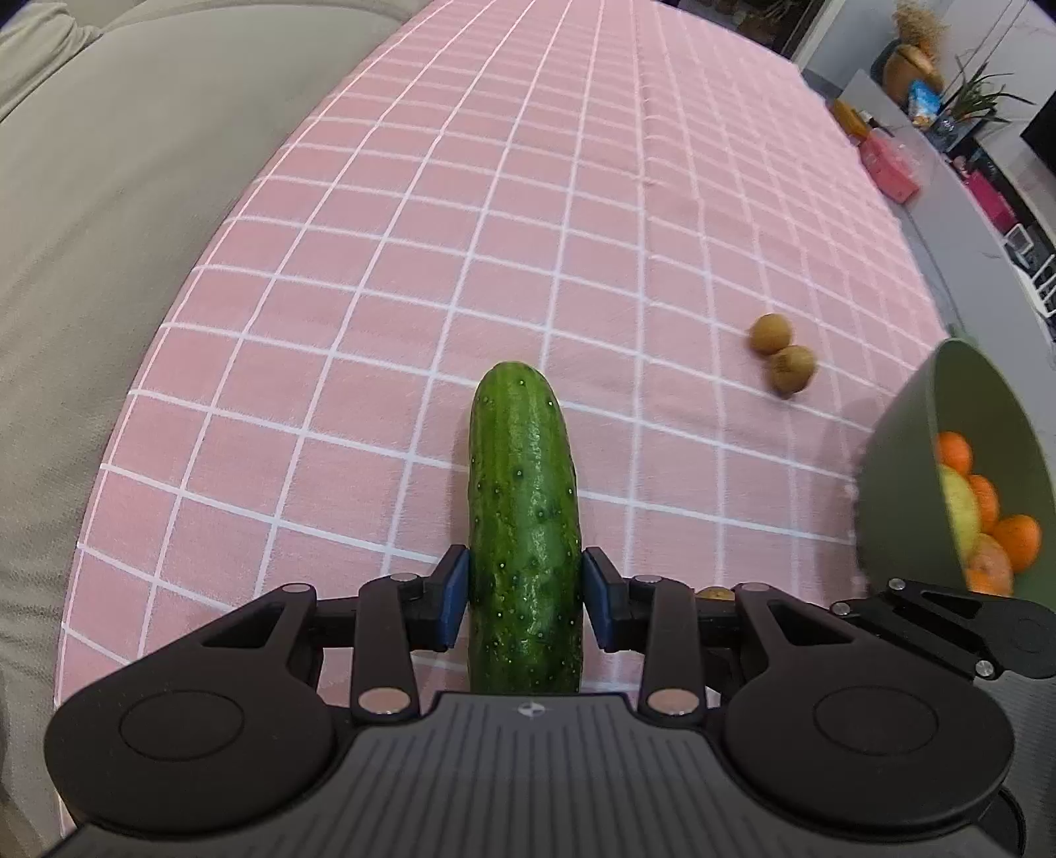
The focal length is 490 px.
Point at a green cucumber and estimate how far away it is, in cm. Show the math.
Pixel: (524, 528)
Edges: (470, 528), (579, 527)
Size in pixels = √((579 − 470)² + (528 − 527)²) = 109 px
Physical size ≈ 3.4 cm
Distance = focal length × physical size ÷ size in pixels = 490 × 3.4 ÷ 109 = 15.3 cm
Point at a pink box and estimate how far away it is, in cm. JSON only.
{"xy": [890, 165], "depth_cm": 132.4}
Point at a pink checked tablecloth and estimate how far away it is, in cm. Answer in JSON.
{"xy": [461, 231], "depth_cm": 25.6}
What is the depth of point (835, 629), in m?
0.071
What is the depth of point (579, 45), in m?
0.417
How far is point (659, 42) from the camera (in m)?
0.484
